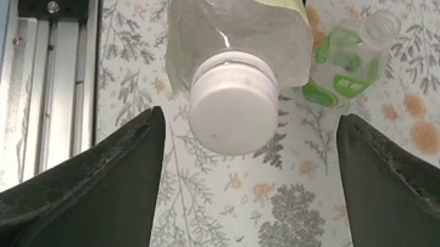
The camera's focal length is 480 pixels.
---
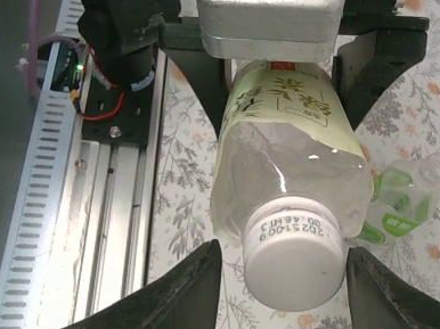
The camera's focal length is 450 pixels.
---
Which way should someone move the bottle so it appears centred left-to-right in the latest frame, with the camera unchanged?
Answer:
Left
